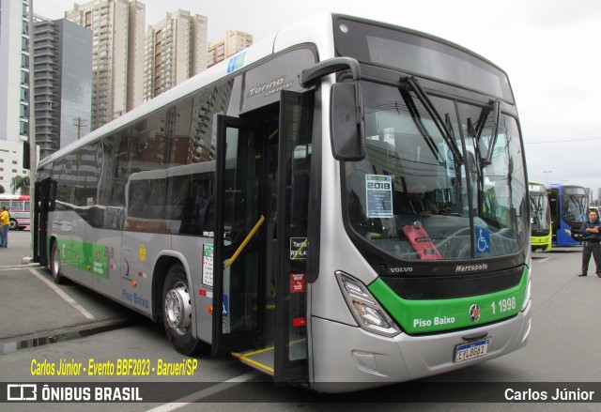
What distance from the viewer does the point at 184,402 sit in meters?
4.05

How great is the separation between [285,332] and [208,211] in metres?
1.70

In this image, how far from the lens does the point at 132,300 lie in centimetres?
629

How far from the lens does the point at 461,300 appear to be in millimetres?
3633

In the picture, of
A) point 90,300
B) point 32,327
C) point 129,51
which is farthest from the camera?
point 129,51

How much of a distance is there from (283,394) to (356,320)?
1.28m

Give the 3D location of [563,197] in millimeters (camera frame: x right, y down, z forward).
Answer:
(12422, -399, 22312)

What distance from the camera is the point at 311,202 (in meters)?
3.55

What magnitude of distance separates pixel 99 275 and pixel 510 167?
617 cm

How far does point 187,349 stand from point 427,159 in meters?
3.32

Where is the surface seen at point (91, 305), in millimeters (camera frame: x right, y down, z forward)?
(-3664, 1746, 8297)

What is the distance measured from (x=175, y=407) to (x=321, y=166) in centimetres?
234

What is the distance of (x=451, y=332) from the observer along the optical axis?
3.55 m

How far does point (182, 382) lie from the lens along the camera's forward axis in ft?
15.0

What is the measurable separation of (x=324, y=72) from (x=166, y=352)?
382 cm

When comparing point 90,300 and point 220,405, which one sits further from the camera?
point 90,300

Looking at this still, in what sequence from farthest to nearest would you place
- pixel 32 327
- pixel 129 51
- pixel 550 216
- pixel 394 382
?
pixel 129 51
pixel 550 216
pixel 32 327
pixel 394 382

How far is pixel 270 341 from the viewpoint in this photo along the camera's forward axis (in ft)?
14.9

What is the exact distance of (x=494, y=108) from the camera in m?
4.31

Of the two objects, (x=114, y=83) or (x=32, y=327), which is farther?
(x=114, y=83)

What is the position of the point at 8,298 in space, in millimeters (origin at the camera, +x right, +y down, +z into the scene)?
(-5335, 1701, 8656)

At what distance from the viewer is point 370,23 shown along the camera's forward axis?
3826mm

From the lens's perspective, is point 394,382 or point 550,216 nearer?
point 394,382
